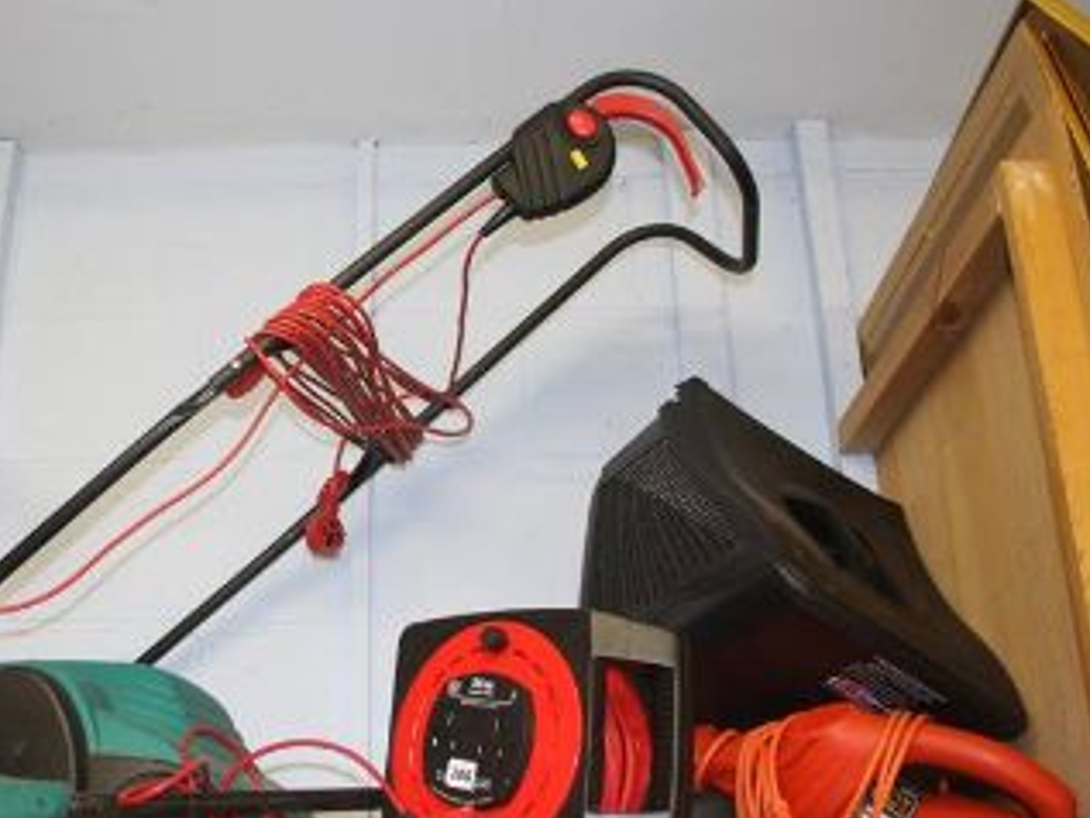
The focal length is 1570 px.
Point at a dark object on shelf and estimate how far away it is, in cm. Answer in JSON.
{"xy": [778, 579], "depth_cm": 148.0}
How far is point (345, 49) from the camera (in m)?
2.225
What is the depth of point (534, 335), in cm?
223.5
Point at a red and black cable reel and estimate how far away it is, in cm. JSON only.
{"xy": [538, 744], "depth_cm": 138.6}
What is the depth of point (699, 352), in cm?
218.7
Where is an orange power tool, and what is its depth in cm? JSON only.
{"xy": [881, 792], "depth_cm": 139.5}
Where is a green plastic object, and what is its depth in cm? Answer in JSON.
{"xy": [146, 720], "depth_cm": 152.3}
